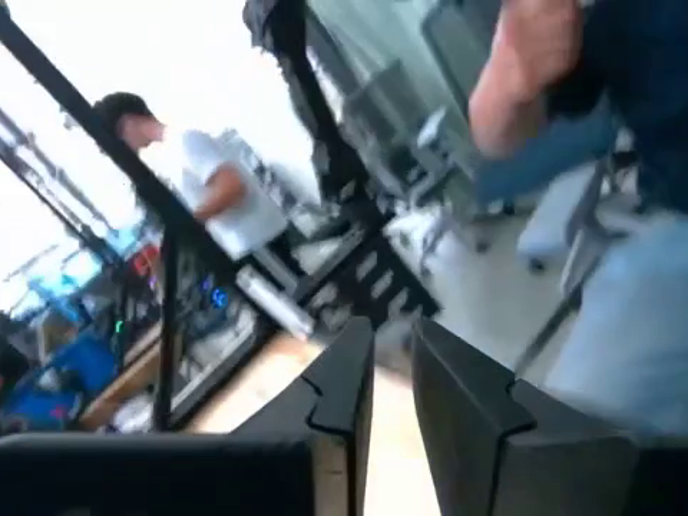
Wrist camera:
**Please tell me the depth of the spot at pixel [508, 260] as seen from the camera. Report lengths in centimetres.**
It's roughly 224.0 centimetres from the lens.

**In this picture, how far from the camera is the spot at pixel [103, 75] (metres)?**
Depth: 2.899 metres.

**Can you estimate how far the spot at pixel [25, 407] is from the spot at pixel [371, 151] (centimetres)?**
approx 183.8 centimetres

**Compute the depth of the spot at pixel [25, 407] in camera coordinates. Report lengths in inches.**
Close to 63.9 inches.

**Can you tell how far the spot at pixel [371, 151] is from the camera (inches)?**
Somewhere near 95.4 inches.

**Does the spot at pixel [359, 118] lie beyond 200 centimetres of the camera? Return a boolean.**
True

